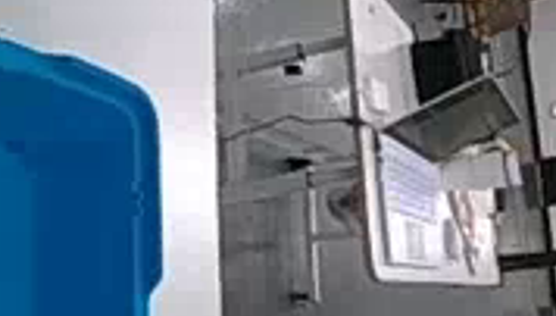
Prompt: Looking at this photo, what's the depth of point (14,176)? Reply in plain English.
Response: Seen from the camera, point (14,176) lies at a depth of 45.3 cm.

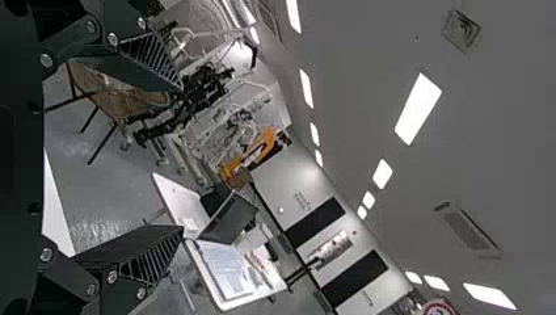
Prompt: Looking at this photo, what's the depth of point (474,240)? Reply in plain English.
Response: Seen from the camera, point (474,240) lies at a depth of 364.3 cm.

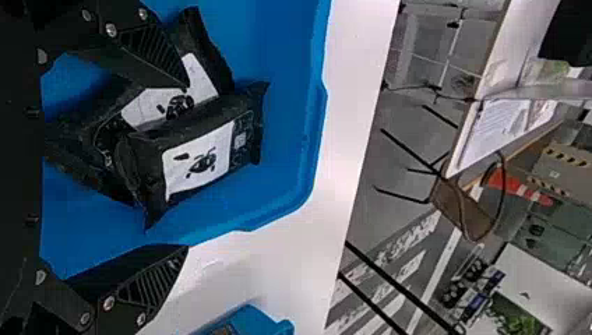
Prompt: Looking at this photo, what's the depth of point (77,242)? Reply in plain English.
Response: Seen from the camera, point (77,242) lies at a depth of 21.1 cm.

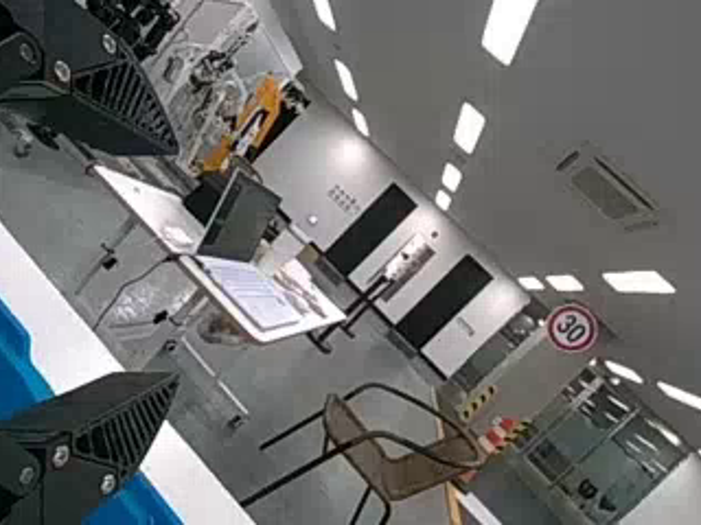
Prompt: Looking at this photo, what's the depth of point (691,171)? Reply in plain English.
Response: Seen from the camera, point (691,171) lies at a depth of 298.6 cm.

